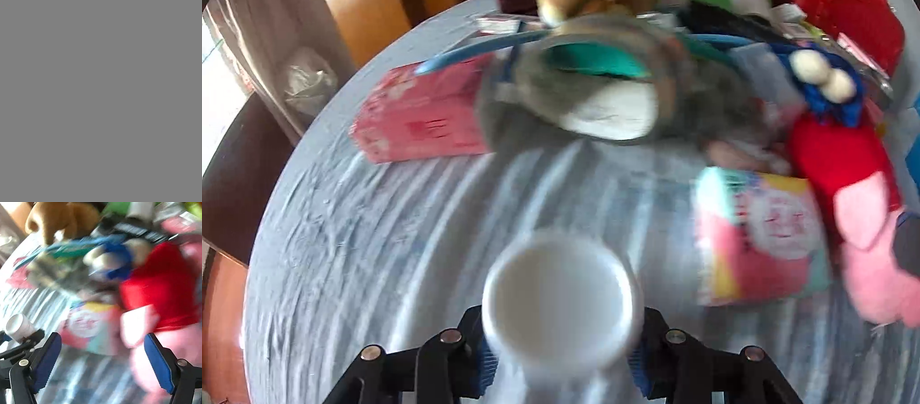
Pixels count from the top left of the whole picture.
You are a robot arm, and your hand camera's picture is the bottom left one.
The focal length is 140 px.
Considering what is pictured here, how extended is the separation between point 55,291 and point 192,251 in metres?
0.30

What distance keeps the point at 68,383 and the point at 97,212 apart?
1.315 feet

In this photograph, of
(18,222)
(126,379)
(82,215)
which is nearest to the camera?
(126,379)

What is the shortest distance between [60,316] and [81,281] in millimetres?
108

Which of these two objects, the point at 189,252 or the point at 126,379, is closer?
the point at 189,252

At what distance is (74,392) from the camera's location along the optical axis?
21.0cm

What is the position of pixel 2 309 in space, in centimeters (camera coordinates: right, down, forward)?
(-32.9, 2.5, 37.8)

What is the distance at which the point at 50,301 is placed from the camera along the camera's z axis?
322mm

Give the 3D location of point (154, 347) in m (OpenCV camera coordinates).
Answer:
(0.040, 0.034, 0.095)

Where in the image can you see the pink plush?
(179, 353)

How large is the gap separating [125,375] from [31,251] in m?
0.53

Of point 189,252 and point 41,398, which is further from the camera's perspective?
point 41,398

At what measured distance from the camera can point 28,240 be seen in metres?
0.55

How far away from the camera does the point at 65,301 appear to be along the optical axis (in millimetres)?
307

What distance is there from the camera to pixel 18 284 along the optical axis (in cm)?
35.0

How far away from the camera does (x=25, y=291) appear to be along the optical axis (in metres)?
0.37

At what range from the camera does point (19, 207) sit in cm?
57.1

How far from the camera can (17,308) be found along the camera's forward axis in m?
0.35
